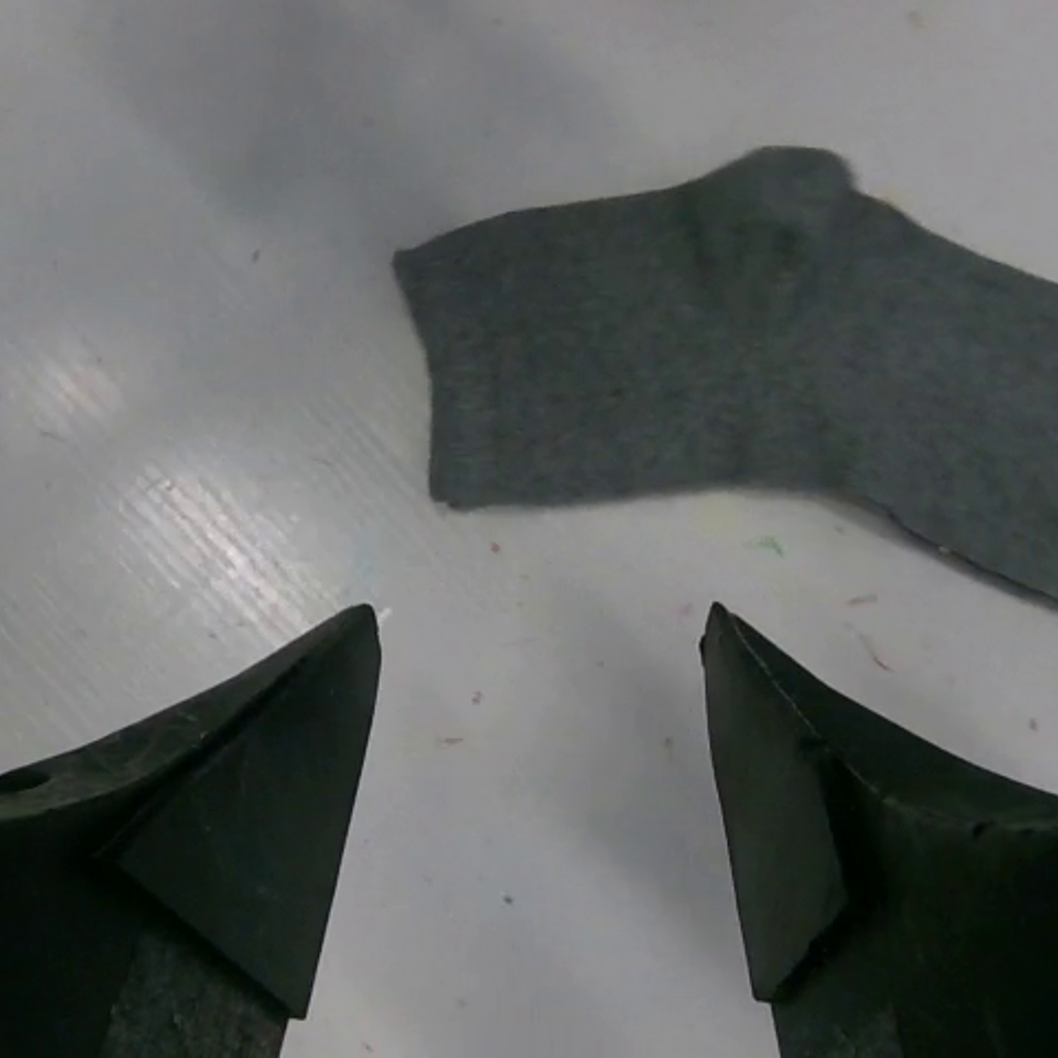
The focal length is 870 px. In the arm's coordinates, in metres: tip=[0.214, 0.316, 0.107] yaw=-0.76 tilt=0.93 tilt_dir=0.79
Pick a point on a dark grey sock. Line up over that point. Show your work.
Dark grey sock: at (750, 325)
Where the gripper would land: (545, 607)
Offset right in the picture ≈ 0.059 m
Offset up in the picture ≈ 0.081 m
Picture right, in the arm's axes = (cos(yaw), sin(yaw)) = (cos(-0.76), sin(-0.76)) = (0.725, -0.689)
Picture up, in the arm's axes = (-sin(yaw), cos(yaw)) = (0.689, 0.725)
Move = offset right × picture right + offset up × picture up = 0.059 × (0.725, -0.689) + 0.081 × (0.689, 0.725) = (0.099, 0.018) m
Target = tip + move = (0.214, 0.316) + (0.099, 0.018) = (0.313, 0.334) m
Distance to move = √(0.099² + 0.018²) = 0.101 m
Lined up before moving (within 0.02 m)? 0.101 ≥ 0.02, so no
